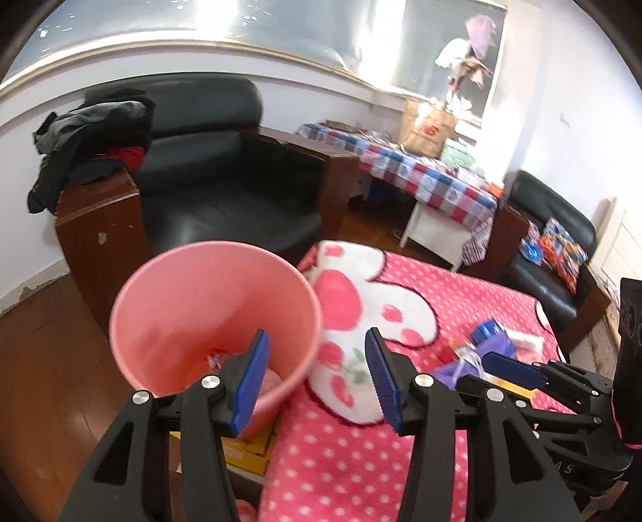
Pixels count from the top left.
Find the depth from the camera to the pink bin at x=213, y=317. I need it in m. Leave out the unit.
0.361
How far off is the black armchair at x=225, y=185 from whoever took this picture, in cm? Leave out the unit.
87.0
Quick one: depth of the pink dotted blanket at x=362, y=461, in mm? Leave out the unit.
167
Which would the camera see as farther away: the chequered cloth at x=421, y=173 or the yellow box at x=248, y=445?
chequered cloth
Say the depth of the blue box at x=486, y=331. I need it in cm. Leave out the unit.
29.1
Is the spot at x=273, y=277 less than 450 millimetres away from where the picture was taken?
yes
